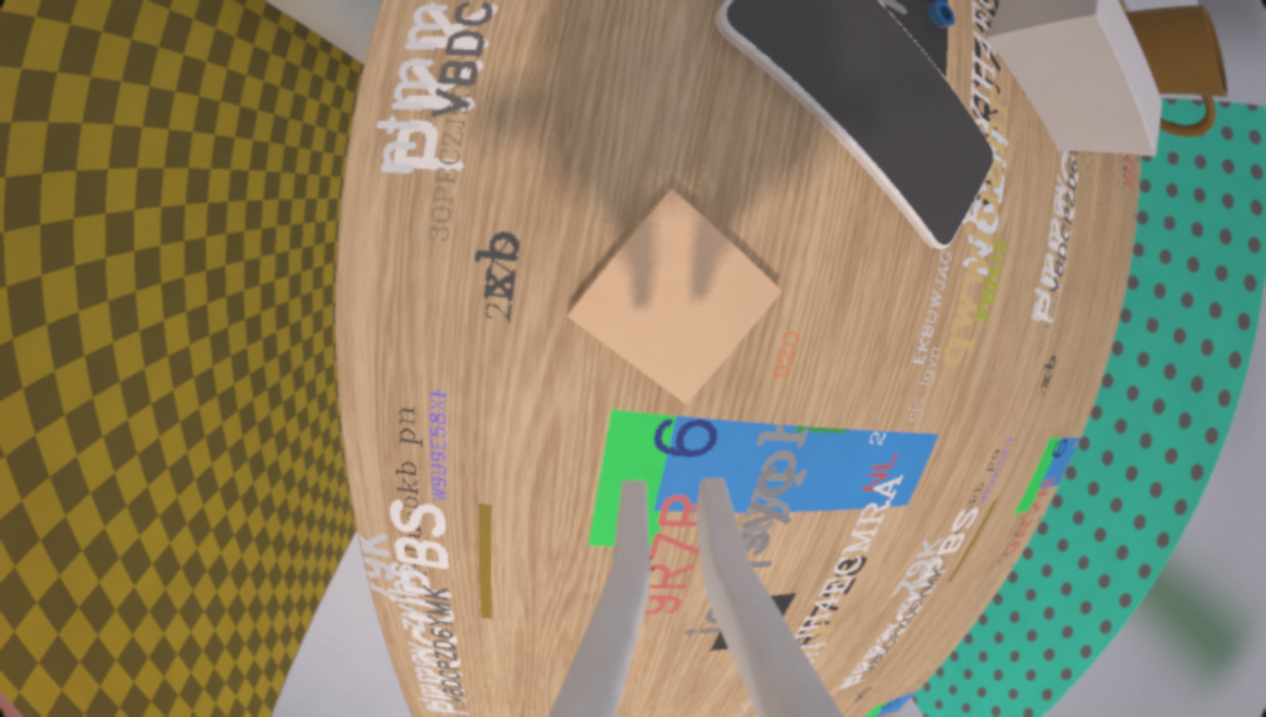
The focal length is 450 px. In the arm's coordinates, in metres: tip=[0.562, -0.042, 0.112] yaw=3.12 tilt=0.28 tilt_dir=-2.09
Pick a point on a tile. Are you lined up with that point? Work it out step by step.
Tile: pixel (675, 298)
Going straight down, the gripper lands at: (632, 394)
Error right in the picture ≈ 0.015 m
Error up in the picture ≈ 0.040 m
Picture right, in the arm's axes = (cos(yaw), sin(yaw)) = (cos(3.12), sin(3.12)) = (-1.000, 0.022)
Picture up, in the arm's axes = (-sin(yaw), cos(yaw)) = (-0.022, -1.000)
Move = error right × picture right + error up × picture up = 0.015 × (-1.000, 0.022) + 0.040 × (-0.022, -1.000) = (-0.016, -0.040) m
Target = tip + move = (0.562, -0.042) + (-0.016, -0.040) = (0.546, -0.082) m
Distance to move = √((-0.016)² + (-0.040)²) = 0.043 m
Lined up (within 0.02 m)? 0.043 ≥ 0.02, so no
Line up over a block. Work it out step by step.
Block: pixel (1053, 88)
Going straight down, the gripper lands at: (632, 394)
Error right in the picture ≈ 0.228 m
Error up in the picture ≈ 0.164 m
Picture right, in the arm's axes = (cos(yaw), sin(yaw)) = (cos(3.12), sin(3.12)) = (-1.000, 0.022)
Picture up, in the arm's axes = (-sin(yaw), cos(yaw)) = (-0.022, -1.000)
Move = error right × picture right + error up × picture up = 0.228 × (-1.000, 0.022) + 0.164 × (-0.022, -1.000) = (-0.232, -0.159) m
Target = tip + move = (0.562, -0.042) + (-0.232, -0.159) = (0.330, -0.201) m
Distance to move = √((-0.232)² + (-0.159)²) = 0.281 m
Lined up to begin with (within 0.02 m)? 0.281 ≥ 0.02, so no
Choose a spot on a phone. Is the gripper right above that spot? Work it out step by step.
Phone: pixel (872, 100)
Going straight down, the gripper lands at: (632, 394)
Error right in the picture ≈ 0.098 m
Error up in the picture ≈ 0.123 m
Picture right, in the arm's axes = (cos(yaw), sin(yaw)) = (cos(3.12), sin(3.12)) = (-1.000, 0.022)
Picture up, in the arm's axes = (-sin(yaw), cos(yaw)) = (-0.022, -1.000)
Move = error right × picture right + error up × picture up = 0.098 × (-1.000, 0.022) + 0.123 × (-0.022, -1.000) = (-0.101, -0.121) m
Target = tip + move = (0.562, -0.042) + (-0.101, -0.121) = (0.461, -0.163) m
Distance to move = √((-0.101)² + (-0.121)²) = 0.158 m
Lined up (within 0.02 m)? 0.158 ≥ 0.02, so no
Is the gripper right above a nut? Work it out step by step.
Nut: pixel (941, 14)
Going straight down, the gripper lands at: (632, 394)
Error right in the picture ≈ 0.149 m
Error up in the picture ≈ 0.182 m
Picture right, in the arm's axes = (cos(yaw), sin(yaw)) = (cos(3.12), sin(3.12)) = (-1.000, 0.022)
Picture up, in the arm's axes = (-sin(yaw), cos(yaw)) = (-0.022, -1.000)
Move = error right × picture right + error up × picture up = 0.149 × (-1.000, 0.022) + 0.182 × (-0.022, -1.000) = (-0.153, -0.179) m
Target = tip + move = (0.562, -0.042) + (-0.153, -0.179) = (0.409, -0.221) m
Distance to move = √((-0.153)² + (-0.179)²) = 0.235 m
Lined up (within 0.02 m)? 0.235 ≥ 0.02, so no
